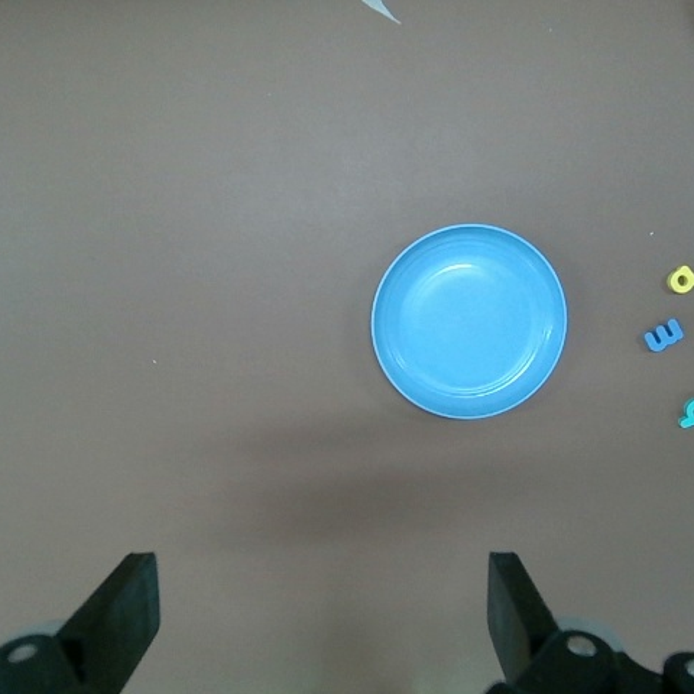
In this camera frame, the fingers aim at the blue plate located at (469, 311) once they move up.
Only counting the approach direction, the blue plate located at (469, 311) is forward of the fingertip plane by 42.3 centimeters.
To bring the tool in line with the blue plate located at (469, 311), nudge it right.
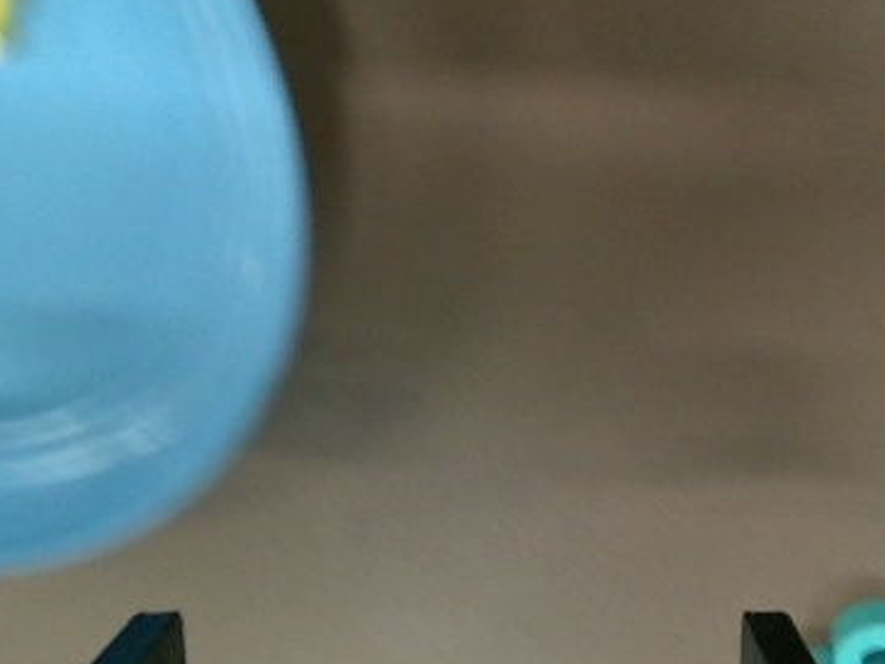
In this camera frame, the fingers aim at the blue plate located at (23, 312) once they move up.
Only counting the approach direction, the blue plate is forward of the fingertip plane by 3.6 centimeters.
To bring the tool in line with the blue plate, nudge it left.
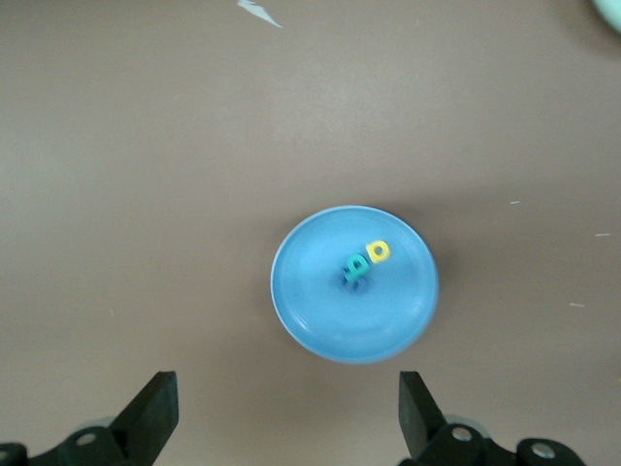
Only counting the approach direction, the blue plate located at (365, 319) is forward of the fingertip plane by 30.4 centimeters.
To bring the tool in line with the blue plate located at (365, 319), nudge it right.
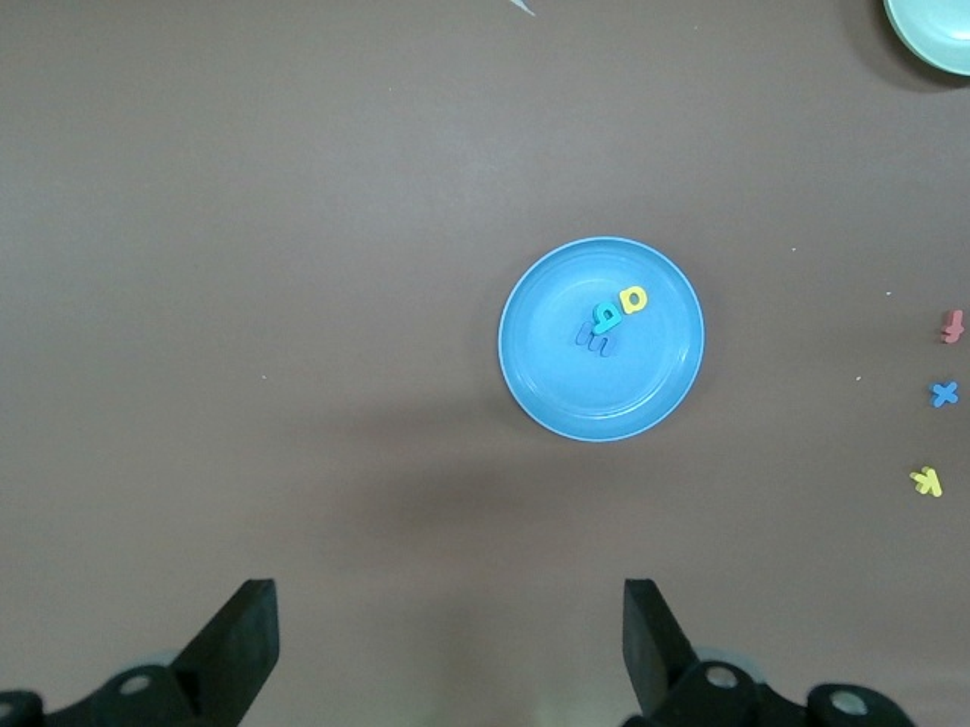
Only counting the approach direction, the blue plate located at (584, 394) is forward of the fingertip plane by 42.3 centimeters.
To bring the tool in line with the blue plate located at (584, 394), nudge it right.
